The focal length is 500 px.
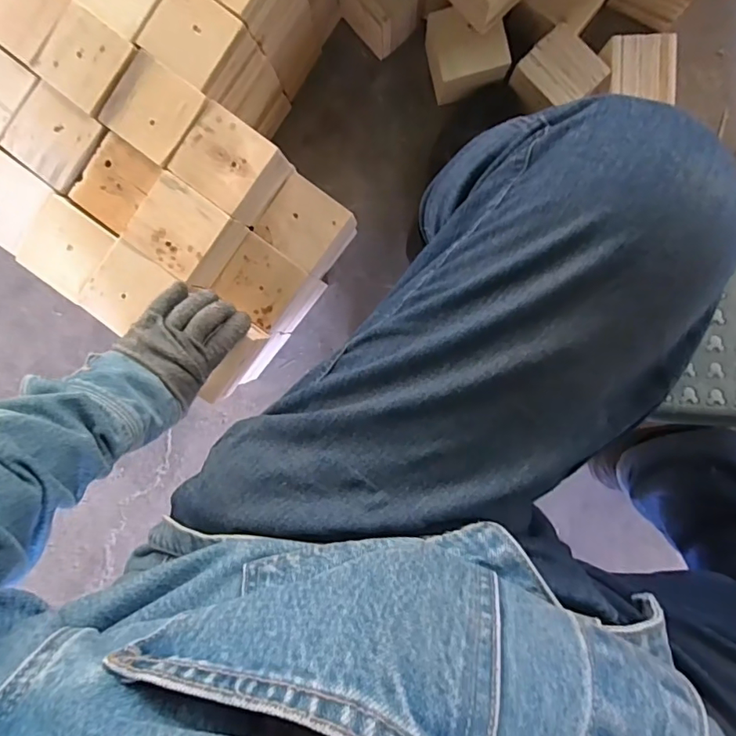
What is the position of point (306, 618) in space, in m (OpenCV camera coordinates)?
(-0.022, 0.088, 0.182)

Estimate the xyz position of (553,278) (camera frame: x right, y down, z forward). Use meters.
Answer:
(0.097, -0.048, 0.265)

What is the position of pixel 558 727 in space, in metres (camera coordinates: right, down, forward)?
(0.062, 0.116, 0.170)

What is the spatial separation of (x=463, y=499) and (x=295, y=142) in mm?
651

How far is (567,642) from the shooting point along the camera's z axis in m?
0.20

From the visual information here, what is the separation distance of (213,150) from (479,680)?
1.813ft

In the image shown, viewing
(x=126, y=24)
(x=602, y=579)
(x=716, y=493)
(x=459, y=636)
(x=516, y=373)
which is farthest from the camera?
(x=716, y=493)

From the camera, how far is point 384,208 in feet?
2.47

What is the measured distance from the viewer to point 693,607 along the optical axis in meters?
0.41

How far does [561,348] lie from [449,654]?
0.16 meters

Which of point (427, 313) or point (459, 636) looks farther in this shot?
point (427, 313)

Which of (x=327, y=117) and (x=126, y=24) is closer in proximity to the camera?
(x=126, y=24)

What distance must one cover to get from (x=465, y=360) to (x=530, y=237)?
75mm

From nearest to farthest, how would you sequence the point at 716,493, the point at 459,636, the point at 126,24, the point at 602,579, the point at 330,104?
the point at 459,636 < the point at 602,579 < the point at 126,24 < the point at 716,493 < the point at 330,104

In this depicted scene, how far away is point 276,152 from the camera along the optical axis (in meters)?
0.55

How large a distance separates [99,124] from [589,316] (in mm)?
575

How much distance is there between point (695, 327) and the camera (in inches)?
11.95

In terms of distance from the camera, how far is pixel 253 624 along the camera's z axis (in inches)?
7.29

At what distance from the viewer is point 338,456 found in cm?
30.6

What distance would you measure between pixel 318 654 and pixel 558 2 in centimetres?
79.0

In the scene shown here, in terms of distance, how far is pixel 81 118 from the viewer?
559mm

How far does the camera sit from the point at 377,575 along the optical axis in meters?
0.21

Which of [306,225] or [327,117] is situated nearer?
[306,225]
